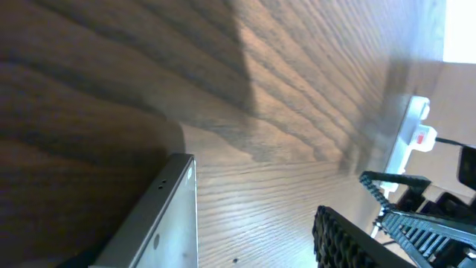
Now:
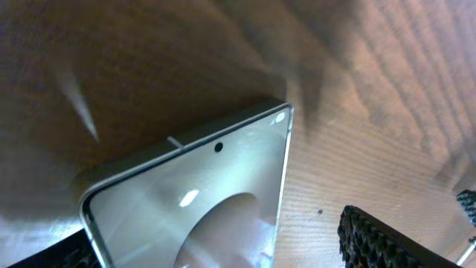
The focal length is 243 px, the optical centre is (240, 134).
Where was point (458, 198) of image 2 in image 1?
[360, 180]
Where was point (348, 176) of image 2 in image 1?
[252, 215]
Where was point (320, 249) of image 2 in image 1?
out of view
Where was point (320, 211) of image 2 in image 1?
[235, 260]
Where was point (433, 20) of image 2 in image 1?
[284, 55]
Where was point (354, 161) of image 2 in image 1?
[253, 201]
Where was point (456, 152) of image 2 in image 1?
[346, 148]
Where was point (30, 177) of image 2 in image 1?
out of view
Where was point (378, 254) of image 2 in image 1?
on the gripper
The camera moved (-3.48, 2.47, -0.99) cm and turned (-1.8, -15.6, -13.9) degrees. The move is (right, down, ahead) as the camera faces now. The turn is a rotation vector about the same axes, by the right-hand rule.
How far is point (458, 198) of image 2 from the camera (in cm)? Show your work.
Same point in image 1: (360, 180)
Lens distortion: small
With the camera's turn undone = (360, 180) rotated by (1.8, 15.6, 13.9) degrees = (438, 222)
Shift in y = 222 - 198 = 24 px
Pixels from centre = 222 - 134 = 88 px
Depth = (focal length × move down - pixels from centre × move ahead) / shift = (243 × 2.47 - 88 × (-0.99)) / 24 = (600.21 - (-87.12)) / 24 = 687.33 / 24 = 28.6 cm
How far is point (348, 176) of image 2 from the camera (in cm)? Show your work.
Same point in image 1: (252, 215)
Lens distortion: small
With the camera's turn undone = (252, 215) rotated by (1.8, 15.6, 13.9) degrees = (300, 218)
Shift in x = 300 - 348 = -48 px
Pixels from centre = 300 - 240 = 60 px
Depth = (focal length × move right - pixels from centre × move ahead) / shift = (243 × (-3.48) - 60 × (-0.99)) / (-48) = (-845.64 - (-59.4)) / (-48) = -786.24 / (-48) = 16.4 cm
